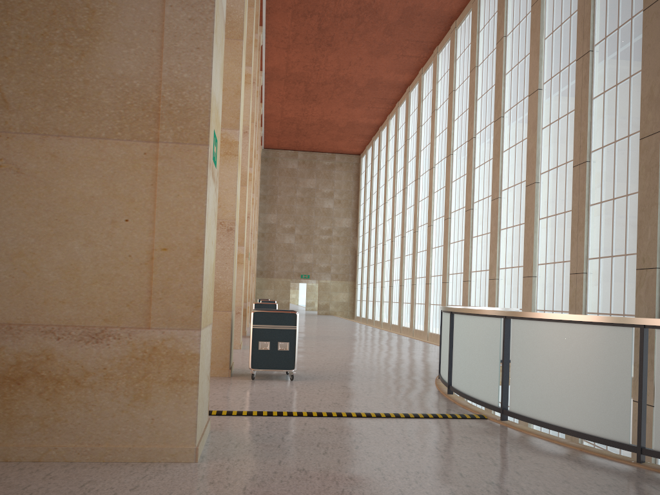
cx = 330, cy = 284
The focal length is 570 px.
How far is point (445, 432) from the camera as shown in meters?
8.17

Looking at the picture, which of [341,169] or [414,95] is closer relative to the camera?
[414,95]

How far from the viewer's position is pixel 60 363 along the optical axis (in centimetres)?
616

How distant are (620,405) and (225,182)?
9.18 metres

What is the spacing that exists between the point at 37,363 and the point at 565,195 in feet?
57.8

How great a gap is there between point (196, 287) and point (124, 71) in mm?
2520

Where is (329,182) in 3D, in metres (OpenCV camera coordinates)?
(-0.10, -11.00, 61.05)

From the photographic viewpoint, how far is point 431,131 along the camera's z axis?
1378 inches

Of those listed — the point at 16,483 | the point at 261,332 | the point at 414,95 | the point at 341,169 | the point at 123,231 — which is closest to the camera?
the point at 16,483

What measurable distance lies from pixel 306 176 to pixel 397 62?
24.8m

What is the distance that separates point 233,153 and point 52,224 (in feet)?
23.6

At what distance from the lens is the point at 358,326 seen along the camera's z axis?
127ft

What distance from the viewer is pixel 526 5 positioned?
2280cm

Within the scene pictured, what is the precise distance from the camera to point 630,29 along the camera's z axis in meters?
16.2

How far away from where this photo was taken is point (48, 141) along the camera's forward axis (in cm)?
621

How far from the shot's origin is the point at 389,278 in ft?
147

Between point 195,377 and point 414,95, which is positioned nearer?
point 195,377

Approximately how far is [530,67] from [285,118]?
100ft

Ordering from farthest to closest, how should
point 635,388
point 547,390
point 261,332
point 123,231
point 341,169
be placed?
1. point 341,169
2. point 635,388
3. point 261,332
4. point 547,390
5. point 123,231

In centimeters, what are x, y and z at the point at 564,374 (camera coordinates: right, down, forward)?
(324, 123, 789)

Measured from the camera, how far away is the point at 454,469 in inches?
252

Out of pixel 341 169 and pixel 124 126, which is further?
pixel 341 169

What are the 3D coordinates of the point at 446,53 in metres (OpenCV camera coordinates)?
(6.77, -13.42, 33.02)
